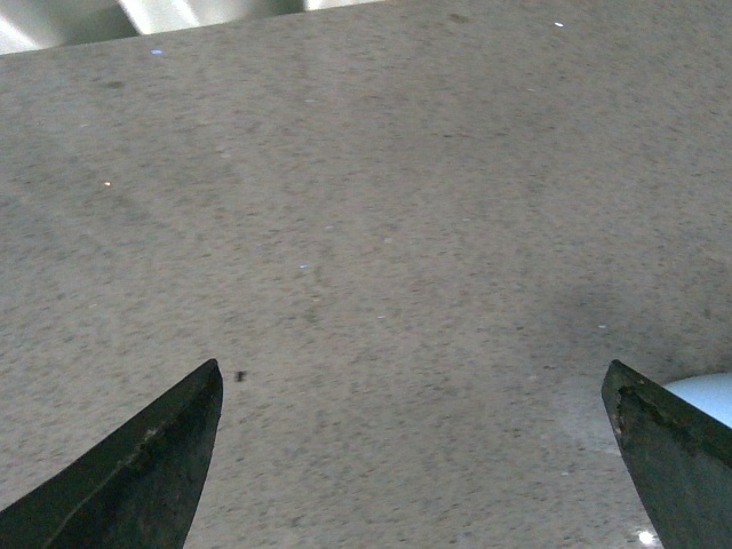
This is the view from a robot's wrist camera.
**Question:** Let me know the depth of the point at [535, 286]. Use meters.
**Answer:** 0.33 meters

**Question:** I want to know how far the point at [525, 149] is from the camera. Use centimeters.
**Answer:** 36 centimeters

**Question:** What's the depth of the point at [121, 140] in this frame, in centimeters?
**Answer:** 34 centimeters

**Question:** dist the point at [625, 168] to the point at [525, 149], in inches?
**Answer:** 3 inches

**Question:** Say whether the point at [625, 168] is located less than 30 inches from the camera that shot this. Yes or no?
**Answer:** Yes

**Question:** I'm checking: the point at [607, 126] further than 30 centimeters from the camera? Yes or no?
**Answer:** Yes

